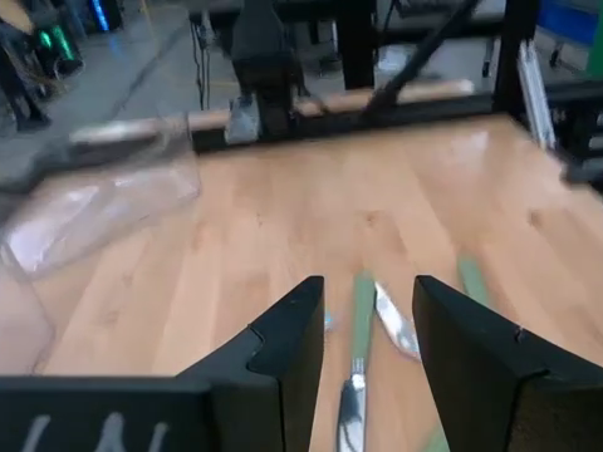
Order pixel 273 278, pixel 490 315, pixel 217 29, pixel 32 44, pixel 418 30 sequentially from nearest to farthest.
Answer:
1. pixel 490 315
2. pixel 273 278
3. pixel 418 30
4. pixel 217 29
5. pixel 32 44

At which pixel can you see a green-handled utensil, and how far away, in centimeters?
(357,329), 33.2 centimeters

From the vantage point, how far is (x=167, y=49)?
4835 millimetres

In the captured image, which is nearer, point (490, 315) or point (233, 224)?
point (490, 315)

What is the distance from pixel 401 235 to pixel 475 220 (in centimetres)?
8.3

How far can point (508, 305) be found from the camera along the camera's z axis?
331mm

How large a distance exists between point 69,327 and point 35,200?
28.2 centimetres

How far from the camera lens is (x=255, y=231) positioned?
46.9cm

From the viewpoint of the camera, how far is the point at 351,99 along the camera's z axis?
0.70 metres

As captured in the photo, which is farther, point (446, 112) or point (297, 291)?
point (446, 112)

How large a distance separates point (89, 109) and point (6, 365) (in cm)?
359.2

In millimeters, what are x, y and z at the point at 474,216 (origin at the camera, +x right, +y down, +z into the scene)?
(189, -10, 431)

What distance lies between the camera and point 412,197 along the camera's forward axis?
0.48 m

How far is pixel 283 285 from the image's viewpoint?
39.3 cm

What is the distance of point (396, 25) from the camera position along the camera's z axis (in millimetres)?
881

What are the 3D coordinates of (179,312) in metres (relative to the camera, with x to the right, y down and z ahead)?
(-0.113, 0.080, 0.385)

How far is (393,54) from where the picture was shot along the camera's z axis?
0.93 m

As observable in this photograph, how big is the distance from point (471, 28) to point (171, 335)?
85.8cm
